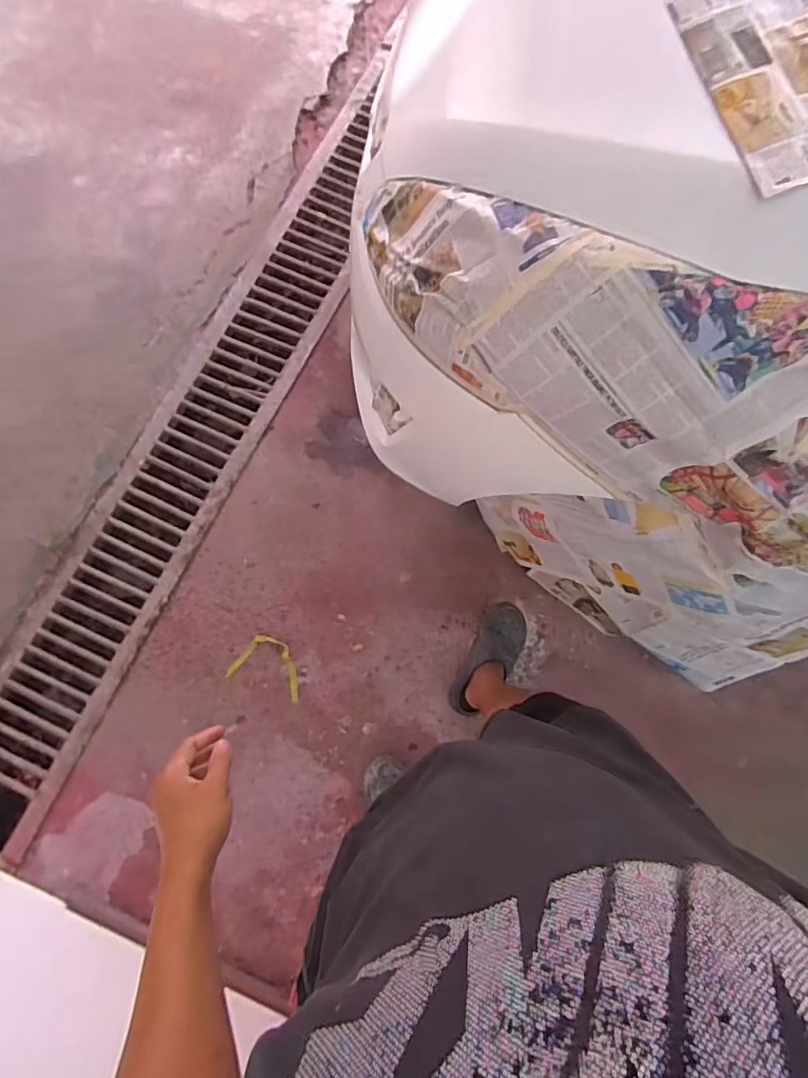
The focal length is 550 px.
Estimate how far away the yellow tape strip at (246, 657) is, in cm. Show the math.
Opposite edges: (226, 671), (299, 699)
True size ≈ 20.1 cm
Size in pixels = √((299 − 226)² + (699 − 671)²) = 78 px
Depth = focal length × true size / size in pixels = 550 × 20.1 / 78 = 141.7 cm
